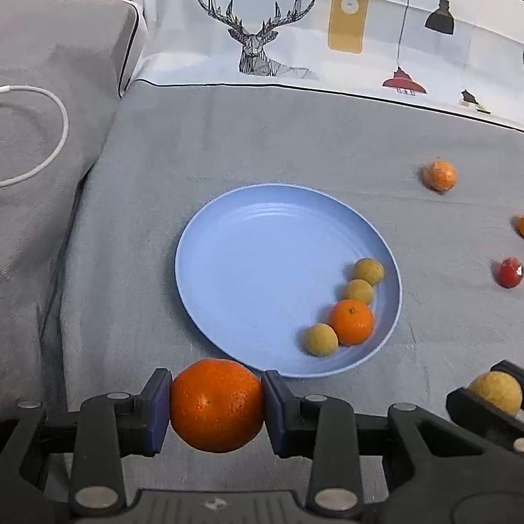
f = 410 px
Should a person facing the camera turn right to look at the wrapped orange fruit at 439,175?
no
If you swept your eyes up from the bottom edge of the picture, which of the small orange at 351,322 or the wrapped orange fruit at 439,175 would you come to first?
the small orange
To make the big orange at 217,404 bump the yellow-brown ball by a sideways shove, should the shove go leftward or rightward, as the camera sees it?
rightward
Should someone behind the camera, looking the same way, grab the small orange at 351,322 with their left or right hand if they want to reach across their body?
left
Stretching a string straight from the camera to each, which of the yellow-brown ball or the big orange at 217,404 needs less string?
the big orange
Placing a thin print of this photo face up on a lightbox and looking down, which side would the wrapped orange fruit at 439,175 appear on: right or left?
right
